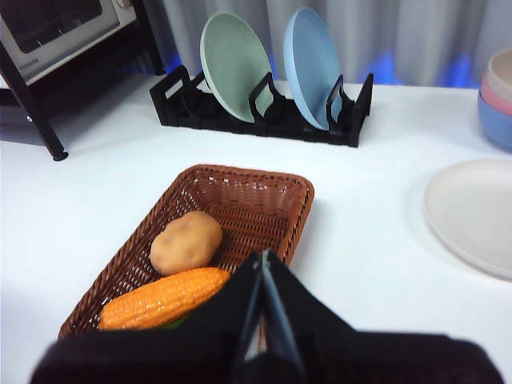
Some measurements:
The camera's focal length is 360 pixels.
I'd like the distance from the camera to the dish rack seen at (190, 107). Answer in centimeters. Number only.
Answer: 69.9
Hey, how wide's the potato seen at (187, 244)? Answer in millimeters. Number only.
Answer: 82
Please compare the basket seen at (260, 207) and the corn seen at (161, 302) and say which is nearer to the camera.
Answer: corn
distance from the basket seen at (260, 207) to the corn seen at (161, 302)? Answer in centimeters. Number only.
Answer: 18.7
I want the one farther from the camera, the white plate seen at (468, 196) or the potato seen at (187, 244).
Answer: white plate
